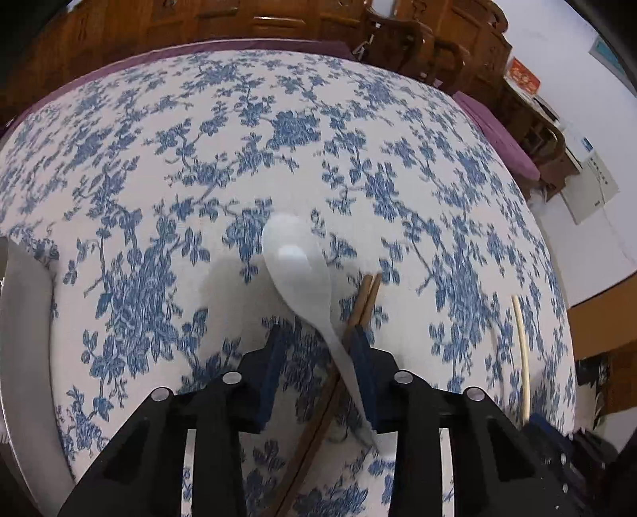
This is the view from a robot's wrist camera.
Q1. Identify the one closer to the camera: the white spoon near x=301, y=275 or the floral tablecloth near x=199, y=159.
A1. The closer one is the white spoon.

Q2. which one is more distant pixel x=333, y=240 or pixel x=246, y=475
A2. Pixel x=333, y=240, I'd say.

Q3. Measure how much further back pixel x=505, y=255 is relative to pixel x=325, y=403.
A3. Close to 85 millimeters.

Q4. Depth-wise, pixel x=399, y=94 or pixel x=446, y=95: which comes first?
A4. Pixel x=399, y=94, it seems.

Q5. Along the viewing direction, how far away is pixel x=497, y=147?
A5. Close to 563 millimeters.

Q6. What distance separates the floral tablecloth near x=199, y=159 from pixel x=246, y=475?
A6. They're about 218 millimeters apart.

